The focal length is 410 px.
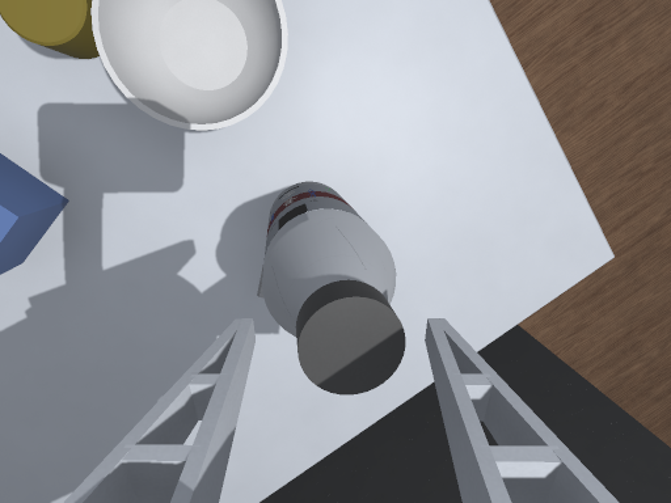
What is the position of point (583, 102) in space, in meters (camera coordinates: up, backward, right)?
(0.446, -1.236, 0.745)

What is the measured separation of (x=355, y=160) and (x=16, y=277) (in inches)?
8.83

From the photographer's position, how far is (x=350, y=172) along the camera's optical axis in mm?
265

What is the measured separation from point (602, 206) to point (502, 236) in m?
1.29

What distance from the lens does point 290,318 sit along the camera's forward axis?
13.7 cm

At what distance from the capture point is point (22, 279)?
25.7 centimetres

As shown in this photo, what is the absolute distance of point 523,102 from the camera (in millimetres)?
267

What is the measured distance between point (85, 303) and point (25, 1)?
6.62 inches

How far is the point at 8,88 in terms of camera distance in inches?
8.96

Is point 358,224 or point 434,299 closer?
point 358,224

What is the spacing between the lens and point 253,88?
0.753ft

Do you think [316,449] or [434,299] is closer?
[434,299]

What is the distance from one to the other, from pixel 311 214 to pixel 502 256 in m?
0.19

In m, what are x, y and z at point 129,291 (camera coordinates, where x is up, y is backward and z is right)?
(-0.026, -0.268, -0.134)

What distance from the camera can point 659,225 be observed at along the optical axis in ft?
4.55

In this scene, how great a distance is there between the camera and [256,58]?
0.761 feet

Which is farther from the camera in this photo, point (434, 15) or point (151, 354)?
point (151, 354)
